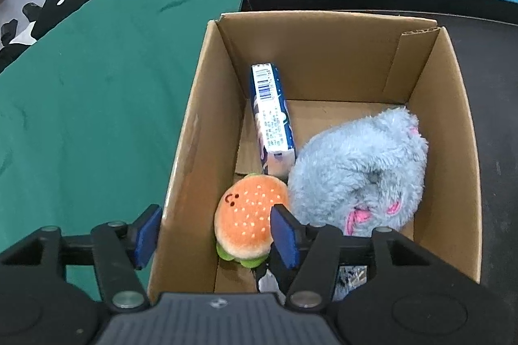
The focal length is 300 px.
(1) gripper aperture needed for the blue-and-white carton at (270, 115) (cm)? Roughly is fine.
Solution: About 2 cm, judging by the image.
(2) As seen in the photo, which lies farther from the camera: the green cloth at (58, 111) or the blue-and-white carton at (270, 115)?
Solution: The more distant is the green cloth.
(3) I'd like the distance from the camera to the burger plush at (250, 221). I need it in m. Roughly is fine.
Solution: Somewhere near 0.17 m.
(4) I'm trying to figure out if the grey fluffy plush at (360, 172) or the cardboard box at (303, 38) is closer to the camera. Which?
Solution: The closer one is the grey fluffy plush.
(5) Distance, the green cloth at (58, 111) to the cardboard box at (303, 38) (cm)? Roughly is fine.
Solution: Close to 31 cm.
